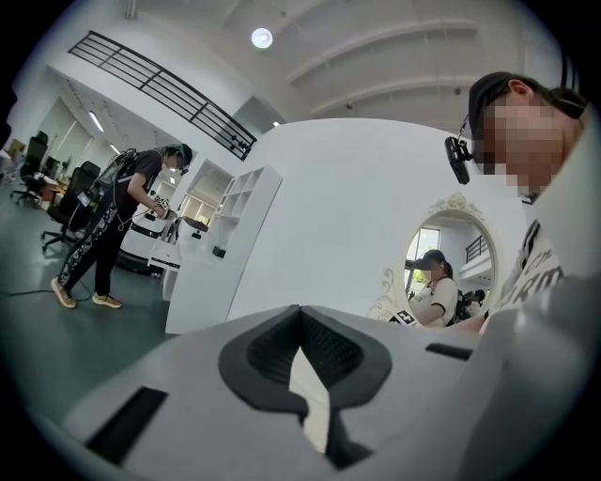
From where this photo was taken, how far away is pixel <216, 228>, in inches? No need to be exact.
Approx. 68 inches
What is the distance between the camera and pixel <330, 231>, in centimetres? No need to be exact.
Approx. 94 centimetres
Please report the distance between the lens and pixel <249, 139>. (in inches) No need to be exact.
Approx. 138 inches
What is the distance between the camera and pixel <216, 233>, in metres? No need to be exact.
Approx. 1.74 metres
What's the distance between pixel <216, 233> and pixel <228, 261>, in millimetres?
Approx. 708 millimetres
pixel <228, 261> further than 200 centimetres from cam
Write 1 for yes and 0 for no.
0
